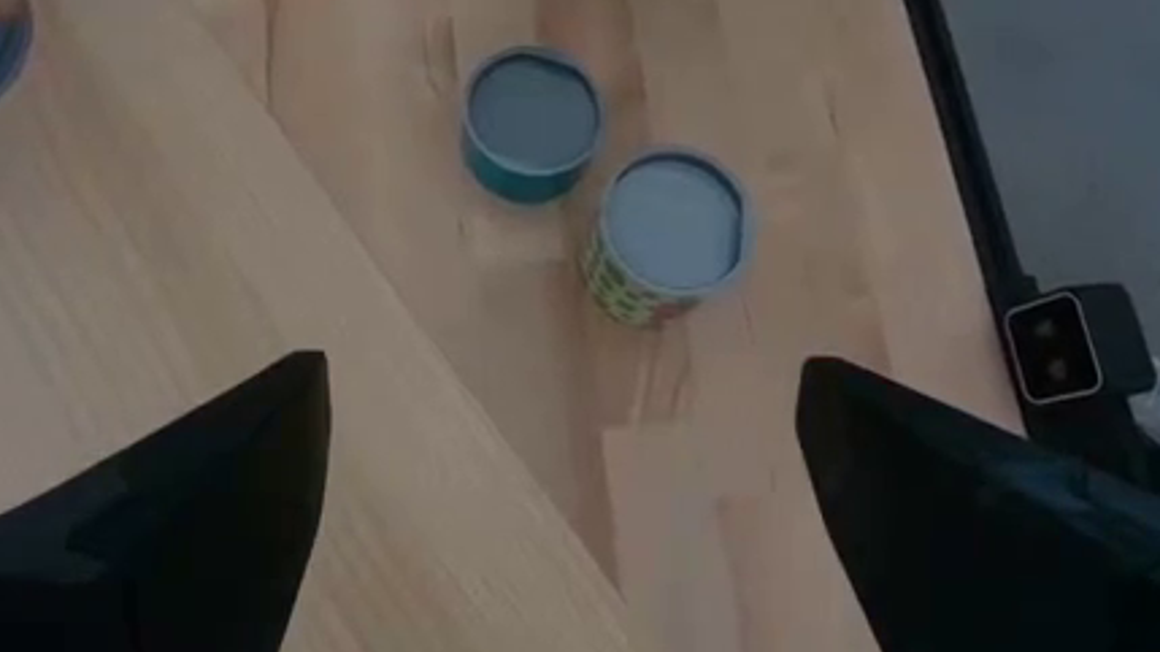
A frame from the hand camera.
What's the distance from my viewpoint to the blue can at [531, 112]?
In this image, the depth of the blue can at [531, 112] is roughly 40.1cm.
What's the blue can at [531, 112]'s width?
The width of the blue can at [531, 112] is 6.3cm.
